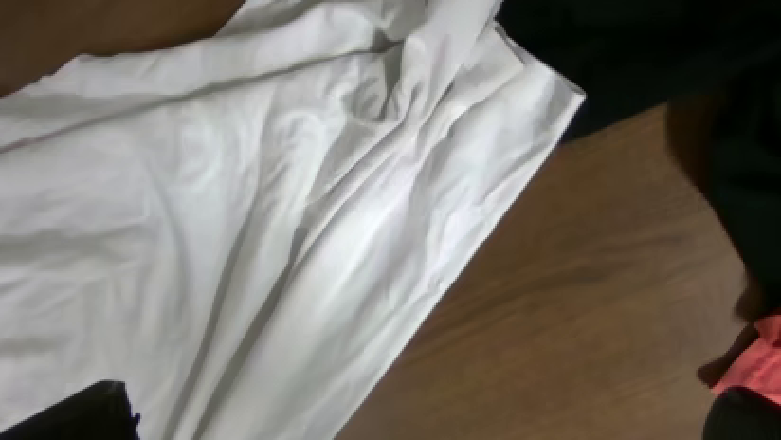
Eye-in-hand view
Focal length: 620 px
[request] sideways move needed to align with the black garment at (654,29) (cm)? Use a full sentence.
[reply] For the fingers to line up with the black garment at (654,29), the hand should shift 12.2 cm to the right.
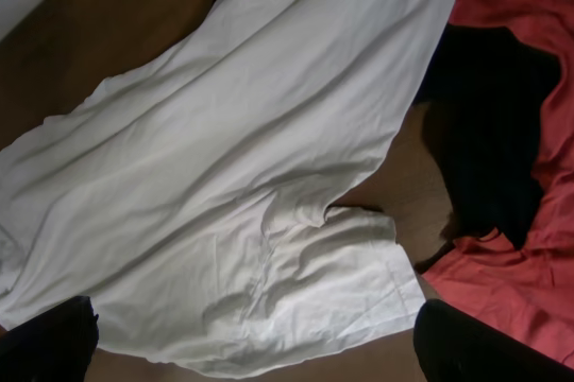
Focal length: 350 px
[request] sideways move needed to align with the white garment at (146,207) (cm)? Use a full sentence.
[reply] For the fingers to line up with the white garment at (146,207), the hand should shift 13.4 cm to the left.
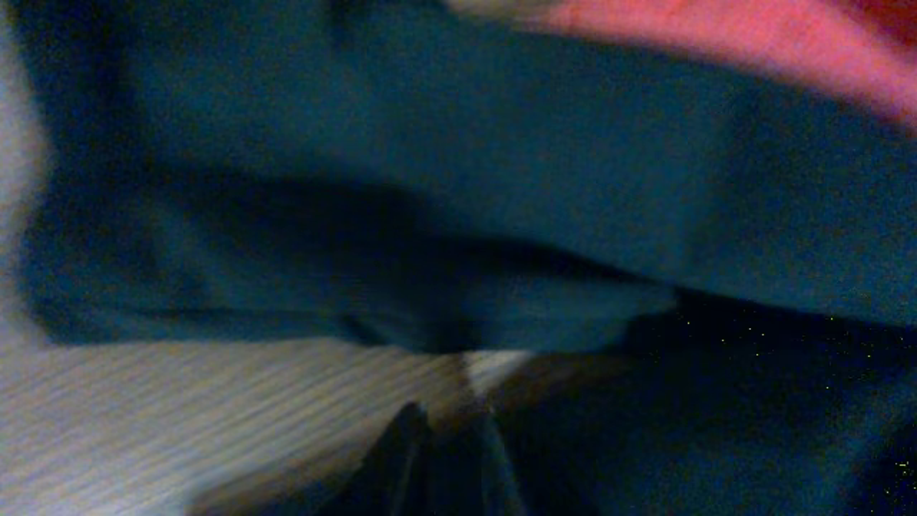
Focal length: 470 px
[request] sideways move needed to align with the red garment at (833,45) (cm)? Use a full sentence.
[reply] For the fingers to line up with the red garment at (833,45), the hand should shift 8.7 cm to the right.
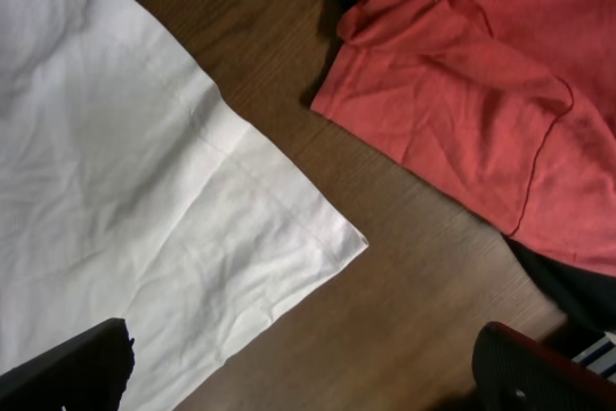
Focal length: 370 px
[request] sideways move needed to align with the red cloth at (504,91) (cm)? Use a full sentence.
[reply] For the fingers to line up with the red cloth at (504,91), the hand should shift 11.3 cm to the right.
